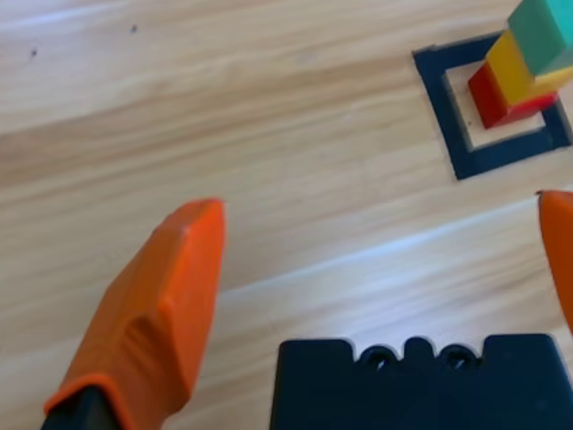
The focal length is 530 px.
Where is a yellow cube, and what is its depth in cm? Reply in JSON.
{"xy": [518, 85], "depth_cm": 33.1}
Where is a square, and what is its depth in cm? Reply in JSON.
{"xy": [469, 160], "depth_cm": 38.6}
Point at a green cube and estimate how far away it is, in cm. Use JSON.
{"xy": [565, 19], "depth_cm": 28.3}
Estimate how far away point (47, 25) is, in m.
0.36
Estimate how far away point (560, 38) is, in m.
0.28
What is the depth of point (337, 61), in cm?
38.8
